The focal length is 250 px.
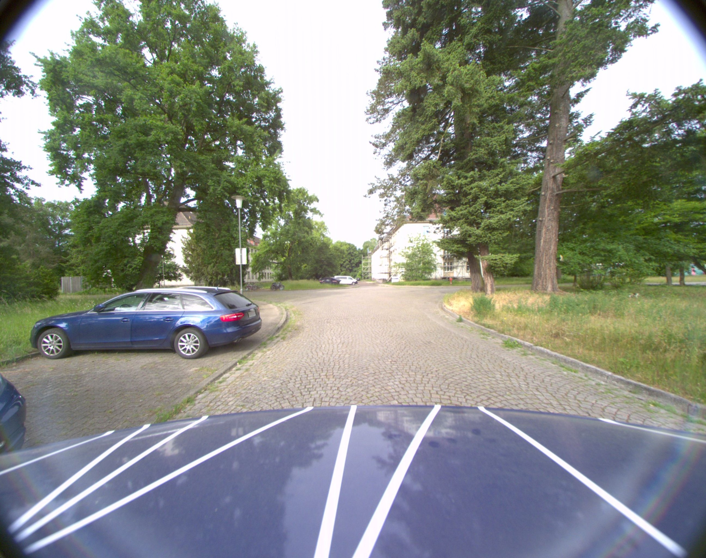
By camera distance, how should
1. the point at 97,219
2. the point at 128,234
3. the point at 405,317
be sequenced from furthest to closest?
the point at 97,219 > the point at 128,234 > the point at 405,317

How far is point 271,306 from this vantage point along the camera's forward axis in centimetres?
1531

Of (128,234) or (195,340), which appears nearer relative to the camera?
(195,340)

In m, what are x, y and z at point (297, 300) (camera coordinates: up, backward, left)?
(-1.43, -18.61, 4.29)

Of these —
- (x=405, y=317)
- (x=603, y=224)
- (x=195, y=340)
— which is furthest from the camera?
(x=603, y=224)

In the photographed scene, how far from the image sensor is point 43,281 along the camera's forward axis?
62.2 ft

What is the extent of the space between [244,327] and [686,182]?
16.9 metres

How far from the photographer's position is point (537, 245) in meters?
12.5

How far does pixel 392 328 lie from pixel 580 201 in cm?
1460

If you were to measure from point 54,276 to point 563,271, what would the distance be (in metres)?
33.9

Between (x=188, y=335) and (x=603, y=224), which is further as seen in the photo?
(x=603, y=224)

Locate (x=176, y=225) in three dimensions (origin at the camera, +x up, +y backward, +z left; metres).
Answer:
(4.03, -17.84, 12.77)

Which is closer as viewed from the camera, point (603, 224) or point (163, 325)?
point (163, 325)

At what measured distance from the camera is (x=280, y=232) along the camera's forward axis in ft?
172

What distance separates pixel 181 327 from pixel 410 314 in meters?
8.34

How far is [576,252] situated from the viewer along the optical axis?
38.5 feet

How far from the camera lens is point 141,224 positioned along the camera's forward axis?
16383mm

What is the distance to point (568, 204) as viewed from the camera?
43.7ft

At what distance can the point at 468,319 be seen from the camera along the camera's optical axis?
351 inches

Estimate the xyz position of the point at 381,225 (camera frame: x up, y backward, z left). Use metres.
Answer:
(3.93, -17.37, -1.91)

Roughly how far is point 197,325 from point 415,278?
3860cm

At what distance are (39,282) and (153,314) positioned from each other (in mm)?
23816

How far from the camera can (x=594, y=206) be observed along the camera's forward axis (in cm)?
1260
